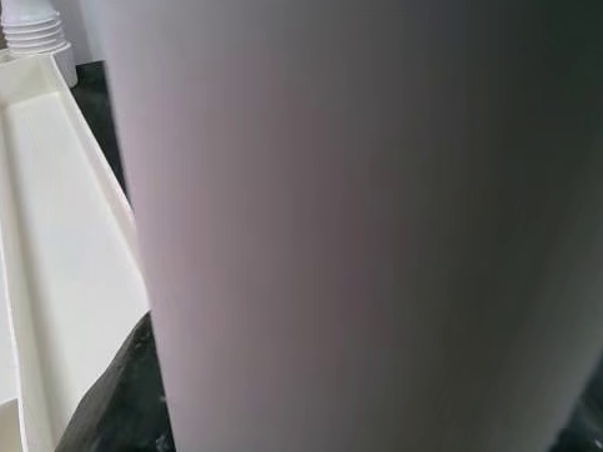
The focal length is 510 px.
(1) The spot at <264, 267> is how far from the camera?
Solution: 5.0cm.
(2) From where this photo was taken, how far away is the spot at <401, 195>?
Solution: 4.6cm.
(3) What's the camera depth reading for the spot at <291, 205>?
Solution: 4.7cm.
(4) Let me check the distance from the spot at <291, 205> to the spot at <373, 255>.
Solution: 0.9cm.
